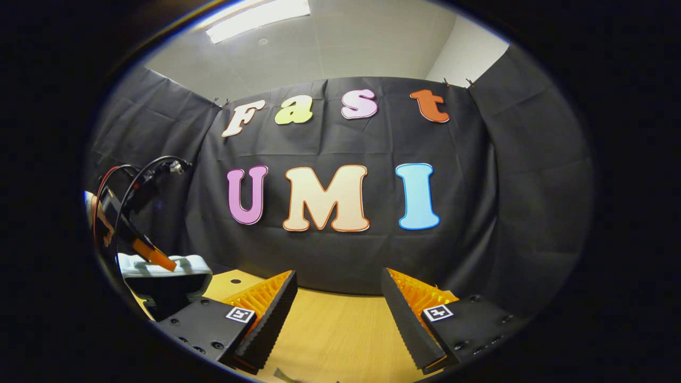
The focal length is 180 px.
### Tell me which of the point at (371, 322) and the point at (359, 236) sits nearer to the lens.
the point at (371, 322)

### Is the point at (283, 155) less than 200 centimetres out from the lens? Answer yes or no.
yes

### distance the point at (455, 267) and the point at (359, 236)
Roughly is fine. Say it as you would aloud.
forty-eight centimetres

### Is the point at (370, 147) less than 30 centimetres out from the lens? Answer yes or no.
no

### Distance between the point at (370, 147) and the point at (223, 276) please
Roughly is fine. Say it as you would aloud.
one hundred four centimetres

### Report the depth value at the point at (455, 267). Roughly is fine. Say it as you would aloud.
fifty-seven centimetres

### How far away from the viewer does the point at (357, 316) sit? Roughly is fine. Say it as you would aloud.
forty-seven centimetres

